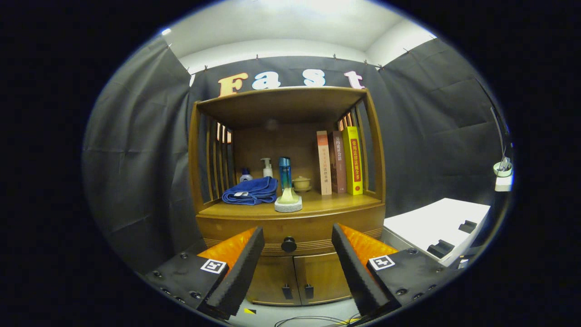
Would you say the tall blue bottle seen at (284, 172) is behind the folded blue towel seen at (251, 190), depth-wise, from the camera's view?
Yes.
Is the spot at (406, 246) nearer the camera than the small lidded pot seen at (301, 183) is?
Yes.
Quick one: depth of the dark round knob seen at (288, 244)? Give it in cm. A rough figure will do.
Looks like 32 centimetres.
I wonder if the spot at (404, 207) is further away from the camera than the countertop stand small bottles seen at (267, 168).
Yes.
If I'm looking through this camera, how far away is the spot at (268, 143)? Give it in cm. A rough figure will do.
Roughly 73 centimetres from the viewpoint.
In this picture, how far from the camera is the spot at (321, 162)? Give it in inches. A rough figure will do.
Its depth is about 22 inches.
